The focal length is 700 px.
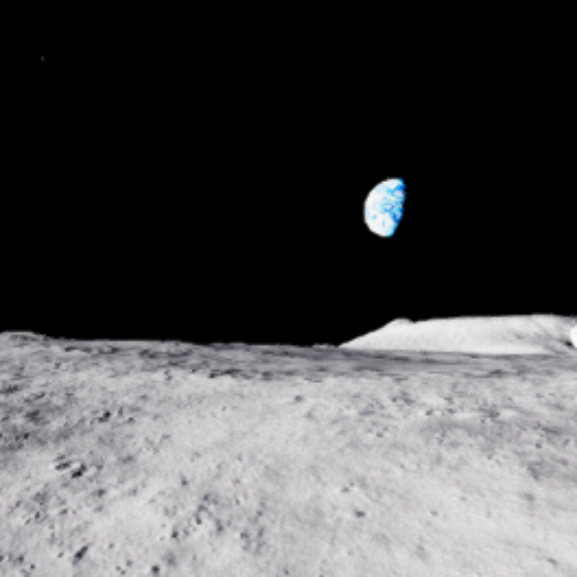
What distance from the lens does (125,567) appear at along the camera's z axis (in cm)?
1447

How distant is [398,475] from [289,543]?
4.50m

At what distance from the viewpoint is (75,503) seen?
18248mm

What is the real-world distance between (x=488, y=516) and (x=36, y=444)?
1580 centimetres

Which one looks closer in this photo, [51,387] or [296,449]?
[296,449]

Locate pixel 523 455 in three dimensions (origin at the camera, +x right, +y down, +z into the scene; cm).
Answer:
(571, 406, 1921)

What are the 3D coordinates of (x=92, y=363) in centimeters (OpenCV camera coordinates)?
(-1608, 593, 5605)

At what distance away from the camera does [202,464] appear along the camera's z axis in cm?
2117

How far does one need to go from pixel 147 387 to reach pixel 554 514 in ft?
89.6

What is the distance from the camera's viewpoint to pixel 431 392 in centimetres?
3070

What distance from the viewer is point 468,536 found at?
14.7 m

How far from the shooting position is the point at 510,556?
538 inches

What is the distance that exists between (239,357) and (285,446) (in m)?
49.6

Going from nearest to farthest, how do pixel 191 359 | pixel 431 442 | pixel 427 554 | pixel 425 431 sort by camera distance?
1. pixel 427 554
2. pixel 431 442
3. pixel 425 431
4. pixel 191 359

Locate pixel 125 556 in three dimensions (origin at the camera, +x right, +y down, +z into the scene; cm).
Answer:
(-348, 544, 1497)

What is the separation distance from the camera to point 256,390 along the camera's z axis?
119 ft

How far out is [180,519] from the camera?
16.8 metres

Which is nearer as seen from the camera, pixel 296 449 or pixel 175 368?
pixel 296 449

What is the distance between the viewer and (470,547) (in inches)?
558

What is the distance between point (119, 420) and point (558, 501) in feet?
58.1

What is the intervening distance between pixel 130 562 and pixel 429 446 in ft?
31.6

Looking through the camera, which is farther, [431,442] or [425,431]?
[425,431]

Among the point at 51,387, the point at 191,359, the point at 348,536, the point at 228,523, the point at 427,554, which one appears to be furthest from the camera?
the point at 191,359
